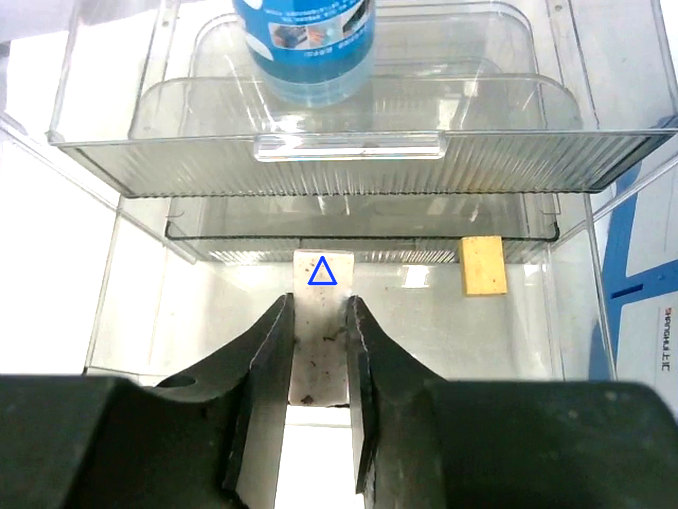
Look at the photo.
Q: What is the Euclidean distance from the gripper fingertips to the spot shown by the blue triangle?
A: 1.7 cm
